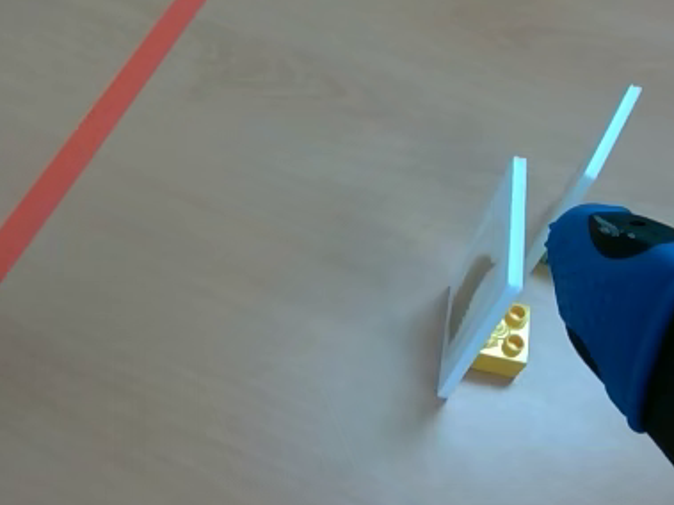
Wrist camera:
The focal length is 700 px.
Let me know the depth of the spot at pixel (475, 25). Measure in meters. 0.491 m
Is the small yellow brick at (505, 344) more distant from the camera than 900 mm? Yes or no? no
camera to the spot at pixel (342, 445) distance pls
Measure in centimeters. 33.7 cm
